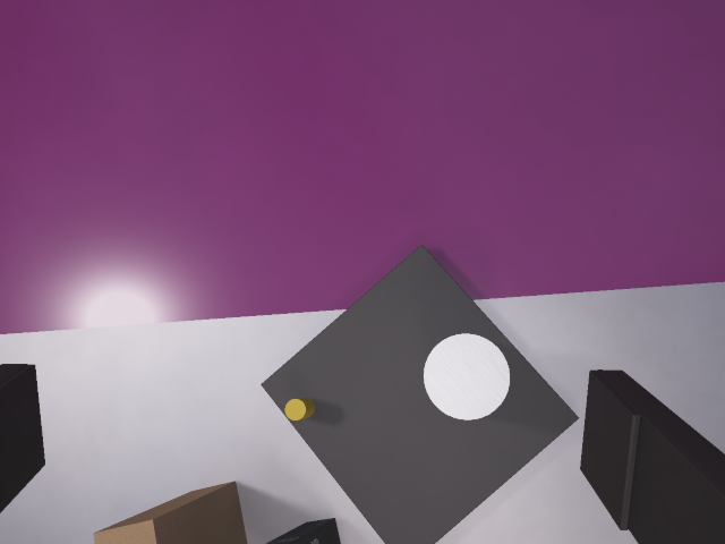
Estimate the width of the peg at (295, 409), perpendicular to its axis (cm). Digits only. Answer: 1.3
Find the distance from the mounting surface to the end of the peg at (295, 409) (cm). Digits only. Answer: 2.6
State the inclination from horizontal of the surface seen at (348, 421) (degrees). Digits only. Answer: 0
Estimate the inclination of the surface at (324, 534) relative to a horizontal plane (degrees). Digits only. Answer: 71
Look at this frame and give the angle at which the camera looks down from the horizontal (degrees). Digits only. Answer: 78
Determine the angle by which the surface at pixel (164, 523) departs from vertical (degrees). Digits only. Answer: 0
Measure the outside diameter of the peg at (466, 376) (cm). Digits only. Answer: 4.6
